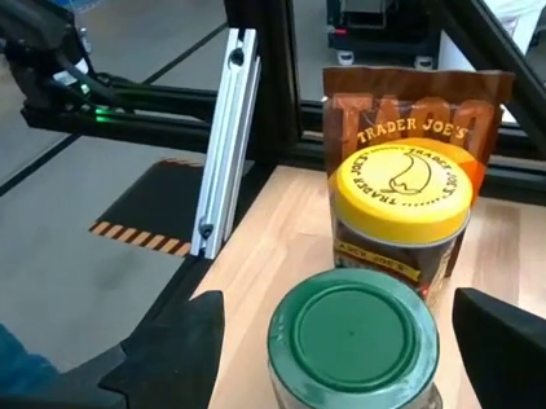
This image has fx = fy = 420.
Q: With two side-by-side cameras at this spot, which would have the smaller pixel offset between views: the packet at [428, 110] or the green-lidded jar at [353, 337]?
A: the packet
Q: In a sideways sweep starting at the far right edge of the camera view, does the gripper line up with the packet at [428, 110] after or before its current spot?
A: before
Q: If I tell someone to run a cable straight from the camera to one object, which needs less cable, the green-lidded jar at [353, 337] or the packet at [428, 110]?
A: the green-lidded jar
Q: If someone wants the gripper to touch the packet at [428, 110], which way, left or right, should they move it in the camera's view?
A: right
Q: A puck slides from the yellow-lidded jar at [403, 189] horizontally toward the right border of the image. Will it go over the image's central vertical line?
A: no
